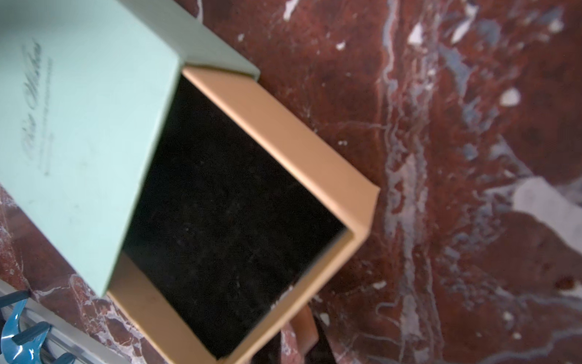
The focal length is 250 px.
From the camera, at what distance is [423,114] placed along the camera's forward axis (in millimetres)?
70

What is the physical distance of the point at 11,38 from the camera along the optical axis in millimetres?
78

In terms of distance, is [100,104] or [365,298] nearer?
[100,104]

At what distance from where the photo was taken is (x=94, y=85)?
0.068 meters

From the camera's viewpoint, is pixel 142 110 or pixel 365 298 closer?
pixel 142 110

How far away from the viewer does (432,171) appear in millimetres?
73

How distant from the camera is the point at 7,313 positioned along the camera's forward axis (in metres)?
0.244

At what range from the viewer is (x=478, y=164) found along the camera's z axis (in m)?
0.068

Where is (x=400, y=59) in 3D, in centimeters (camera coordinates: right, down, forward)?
(3.0, -3.2, 6.9)

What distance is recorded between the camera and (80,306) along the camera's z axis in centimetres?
18.0

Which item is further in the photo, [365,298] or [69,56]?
[365,298]

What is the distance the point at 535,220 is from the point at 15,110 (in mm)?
167

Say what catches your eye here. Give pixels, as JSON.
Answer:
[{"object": "part-drawn drawer", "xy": [236, 201]}]

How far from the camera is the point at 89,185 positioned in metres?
0.080

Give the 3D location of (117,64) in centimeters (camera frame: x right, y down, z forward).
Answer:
(-4.4, -2.8, 6.4)

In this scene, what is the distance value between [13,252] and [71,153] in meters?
0.211

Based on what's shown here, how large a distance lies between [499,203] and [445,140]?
2.2 centimetres
